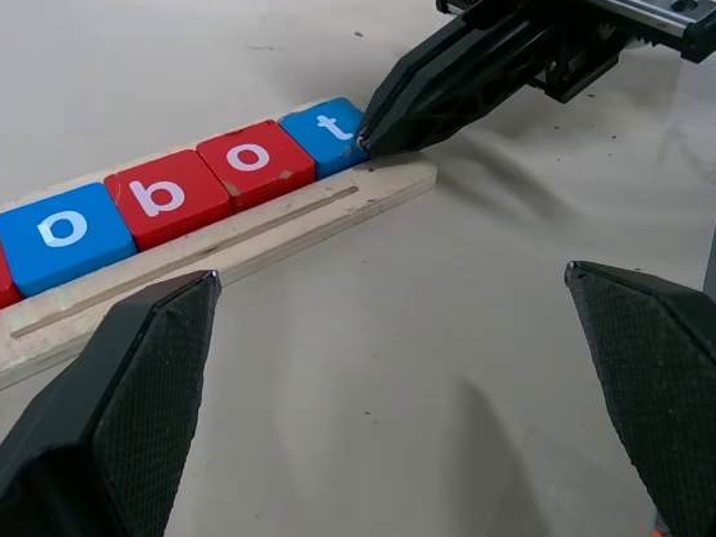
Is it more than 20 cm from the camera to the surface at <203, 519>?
No.
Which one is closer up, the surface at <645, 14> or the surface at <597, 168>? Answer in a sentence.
The nearer to the camera, of the surface at <645, 14> and the surface at <597, 168>, is the surface at <645, 14>.
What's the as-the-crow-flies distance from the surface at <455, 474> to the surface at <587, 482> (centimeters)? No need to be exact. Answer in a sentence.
Between the surface at <455, 474> and the surface at <587, 482>, the distance is 3 cm.
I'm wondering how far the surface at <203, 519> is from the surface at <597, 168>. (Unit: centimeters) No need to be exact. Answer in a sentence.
A string stretched from the surface at <597, 168> to the surface at <203, 519> would measure 17 cm.
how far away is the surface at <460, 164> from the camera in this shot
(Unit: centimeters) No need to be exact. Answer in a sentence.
Along the camera's viewing axis, the surface at <460, 164> is 19 cm out.
